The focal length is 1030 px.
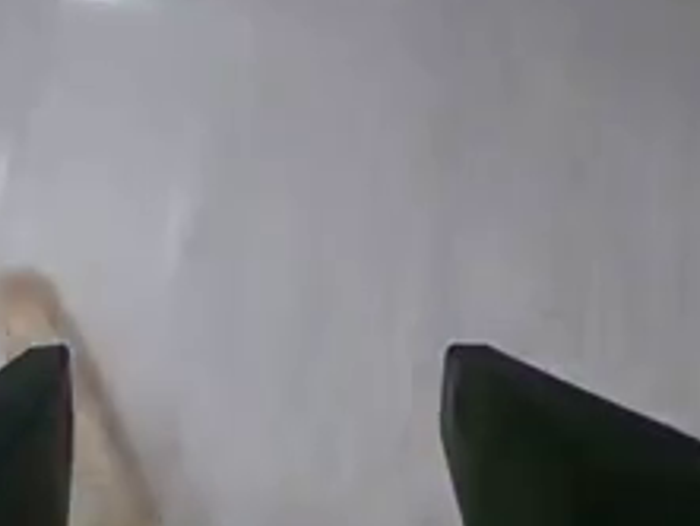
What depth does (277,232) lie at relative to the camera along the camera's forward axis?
0.292 m

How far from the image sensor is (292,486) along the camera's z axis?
27.3 centimetres

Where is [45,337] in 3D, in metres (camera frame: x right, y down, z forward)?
(-0.082, 0.020, 0.268)

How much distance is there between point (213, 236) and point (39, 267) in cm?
4.9

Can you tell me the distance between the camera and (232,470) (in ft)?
0.886

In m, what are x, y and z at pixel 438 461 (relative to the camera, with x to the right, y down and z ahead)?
(0.022, 0.053, 0.285)

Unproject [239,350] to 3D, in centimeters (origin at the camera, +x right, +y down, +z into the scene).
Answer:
(-3.1, 2.4, 28.0)

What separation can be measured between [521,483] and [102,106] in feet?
0.736

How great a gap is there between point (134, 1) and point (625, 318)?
0.170 m

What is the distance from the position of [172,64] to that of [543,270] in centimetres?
12.3

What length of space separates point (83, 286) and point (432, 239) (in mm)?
100

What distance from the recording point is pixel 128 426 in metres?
0.267

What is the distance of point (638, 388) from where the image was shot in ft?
1.001

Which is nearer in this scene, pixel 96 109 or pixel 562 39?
pixel 96 109

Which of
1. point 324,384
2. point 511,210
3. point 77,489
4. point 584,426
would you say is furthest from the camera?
point 511,210

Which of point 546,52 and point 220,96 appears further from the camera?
point 546,52

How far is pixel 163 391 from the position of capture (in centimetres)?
27.1

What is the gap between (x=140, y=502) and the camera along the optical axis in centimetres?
26.2

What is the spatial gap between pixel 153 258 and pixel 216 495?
2.61 inches

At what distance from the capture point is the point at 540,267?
308 mm

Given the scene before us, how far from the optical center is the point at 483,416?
0.327 ft

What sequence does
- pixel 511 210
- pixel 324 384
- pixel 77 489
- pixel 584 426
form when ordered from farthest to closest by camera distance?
1. pixel 511 210
2. pixel 324 384
3. pixel 77 489
4. pixel 584 426

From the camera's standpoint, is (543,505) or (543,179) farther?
(543,179)
